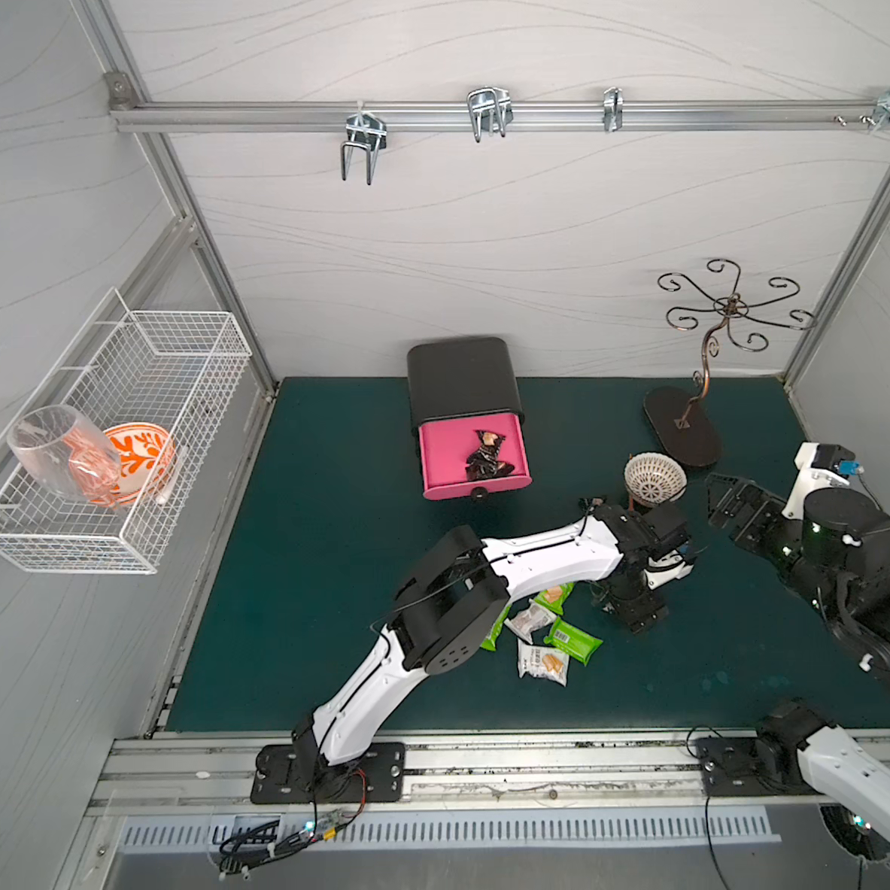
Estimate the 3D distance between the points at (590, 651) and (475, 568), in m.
0.378
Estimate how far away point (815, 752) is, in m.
0.631
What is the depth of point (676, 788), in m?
0.745
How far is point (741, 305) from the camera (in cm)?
91.1
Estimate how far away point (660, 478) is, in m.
1.053
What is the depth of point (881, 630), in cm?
46.0
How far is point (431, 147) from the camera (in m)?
0.884
